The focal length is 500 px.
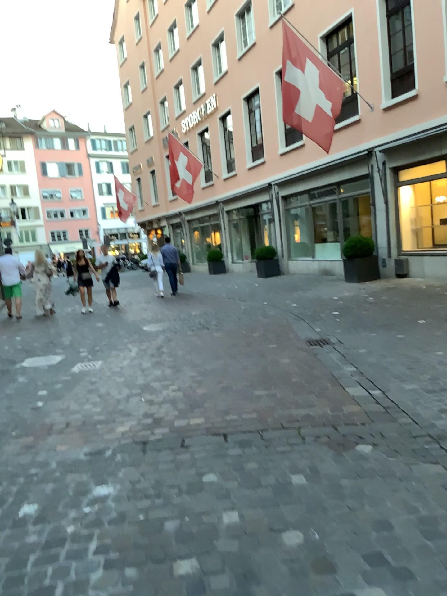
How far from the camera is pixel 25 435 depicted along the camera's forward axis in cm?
373

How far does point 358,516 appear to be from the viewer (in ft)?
7.28

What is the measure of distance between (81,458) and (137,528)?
1025 millimetres

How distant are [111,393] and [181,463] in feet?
6.11

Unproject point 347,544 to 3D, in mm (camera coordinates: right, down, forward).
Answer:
(508, 1034, 2023)

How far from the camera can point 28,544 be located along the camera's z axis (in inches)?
88.1

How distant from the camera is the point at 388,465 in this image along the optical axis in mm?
2709

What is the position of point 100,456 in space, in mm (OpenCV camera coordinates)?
(-783, 1054, 3170)

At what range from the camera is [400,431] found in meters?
3.18

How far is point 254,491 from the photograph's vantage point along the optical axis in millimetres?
2520

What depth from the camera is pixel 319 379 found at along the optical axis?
4406 millimetres

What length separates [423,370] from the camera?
436cm

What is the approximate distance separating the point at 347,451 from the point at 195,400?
156 centimetres

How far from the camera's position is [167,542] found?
2.14 metres

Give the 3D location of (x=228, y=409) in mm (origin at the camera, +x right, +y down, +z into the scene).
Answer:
(44, 913, 3826)

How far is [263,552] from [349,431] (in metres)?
1.39
